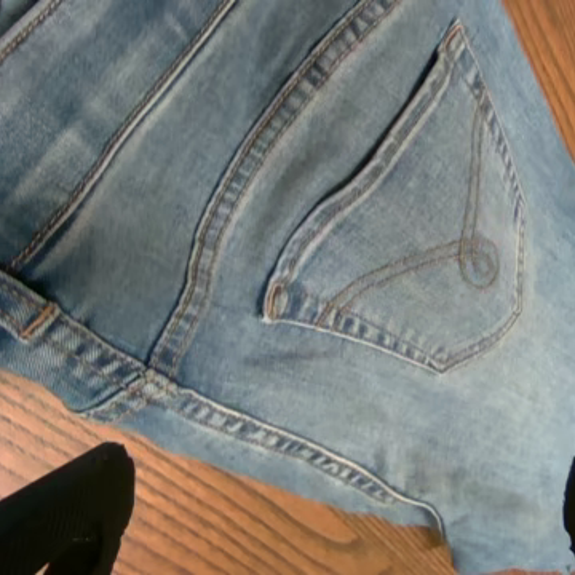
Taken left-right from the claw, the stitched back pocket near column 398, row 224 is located 23 millimetres to the right.
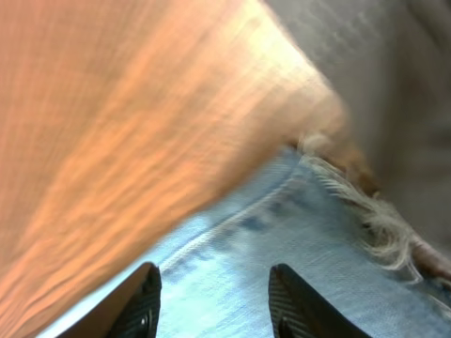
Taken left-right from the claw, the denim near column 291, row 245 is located 31 millimetres to the right.
